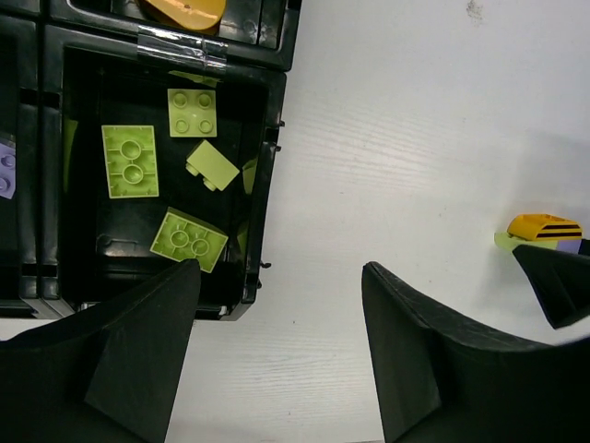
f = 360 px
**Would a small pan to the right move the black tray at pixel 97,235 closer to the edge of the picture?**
yes

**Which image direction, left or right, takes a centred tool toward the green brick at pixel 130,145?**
left

